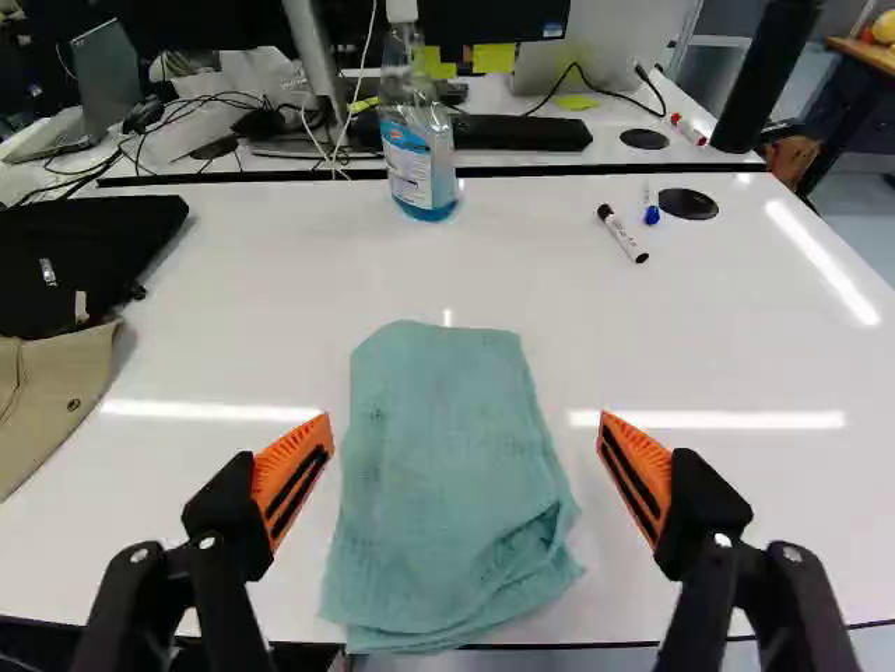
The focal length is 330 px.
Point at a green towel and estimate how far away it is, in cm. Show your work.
Pixel: (450, 482)
Edges: (342, 482), (580, 507)
Size in the image = sqrt((580 - 342)^2 + (507 - 482)^2) = 239 px
Physical size: about 17.2 cm
Depth = focal length * physical size / size in the image = 330 * 17.2 / 239 = 23.7 cm
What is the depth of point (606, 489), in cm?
25.7
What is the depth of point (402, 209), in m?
0.503
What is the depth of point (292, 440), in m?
0.148
